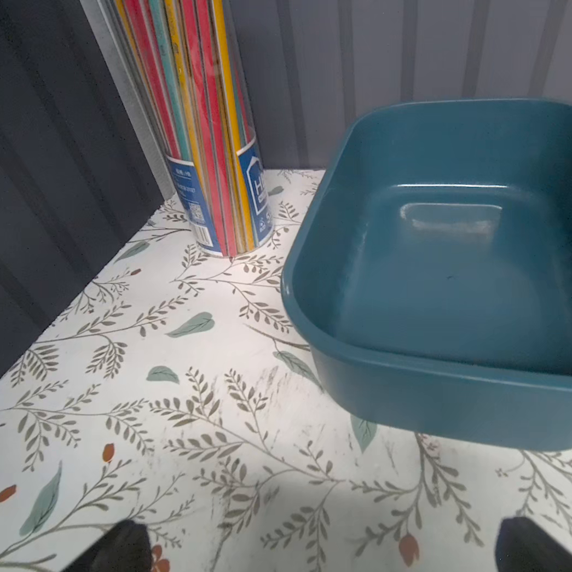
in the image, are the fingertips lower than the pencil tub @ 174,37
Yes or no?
Yes.
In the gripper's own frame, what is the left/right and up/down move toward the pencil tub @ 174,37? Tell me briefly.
7.9 cm left and 13.0 cm up in the tool frame.
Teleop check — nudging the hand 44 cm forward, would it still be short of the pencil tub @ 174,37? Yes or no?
no
